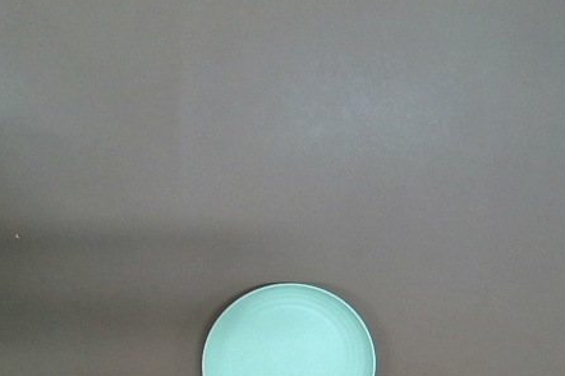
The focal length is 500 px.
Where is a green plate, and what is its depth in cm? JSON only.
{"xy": [288, 363], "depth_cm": 65.8}
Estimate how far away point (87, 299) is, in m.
0.637
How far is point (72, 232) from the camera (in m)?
0.619
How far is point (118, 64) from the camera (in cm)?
58.1
